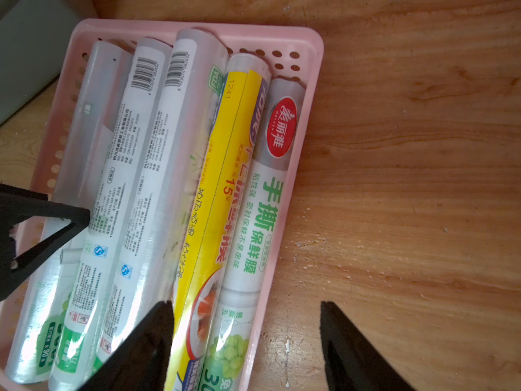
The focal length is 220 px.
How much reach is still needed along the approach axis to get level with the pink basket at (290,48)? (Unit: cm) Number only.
14.2
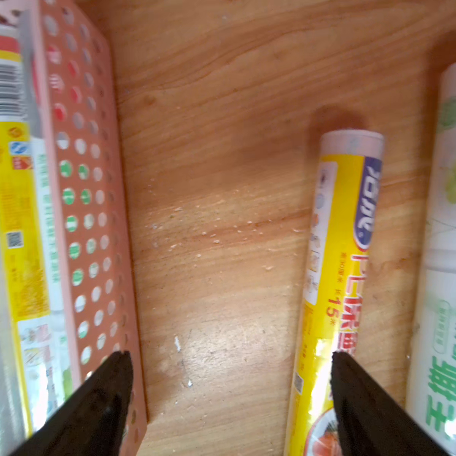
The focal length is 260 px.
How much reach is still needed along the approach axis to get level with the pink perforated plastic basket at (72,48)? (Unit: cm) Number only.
12.7
